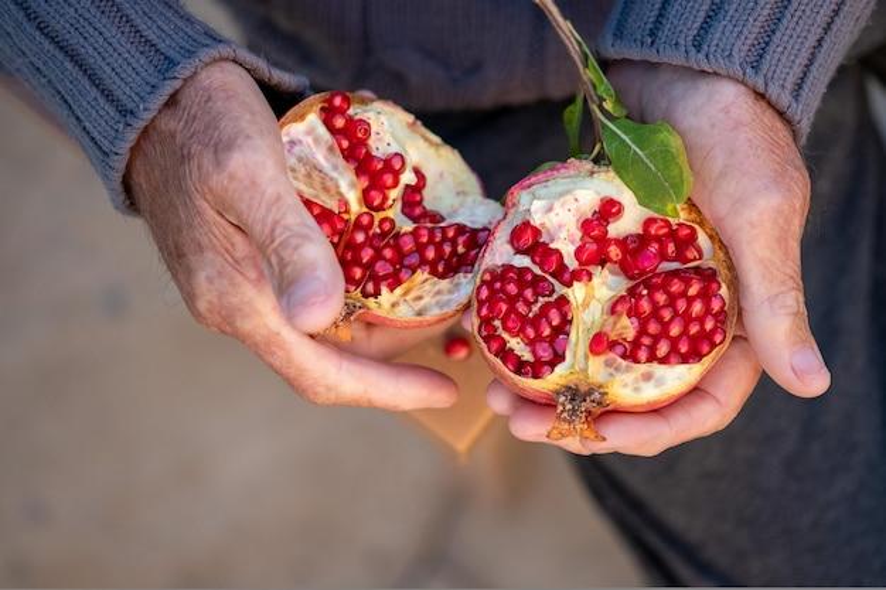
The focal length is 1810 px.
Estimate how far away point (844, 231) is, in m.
0.726
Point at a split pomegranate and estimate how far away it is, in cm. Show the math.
Location: (600, 296)
Edge pixels: (490, 239), (716, 358)
Apparent size = √((716 − 490)² + (358 − 239)²) = 255 px
Real size ≈ 8.5 cm
Depth = focal length × real size / apparent size = 1810 × 8.5 / 255 = 60.3 cm
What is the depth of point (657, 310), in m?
0.590
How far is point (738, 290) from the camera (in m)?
0.602
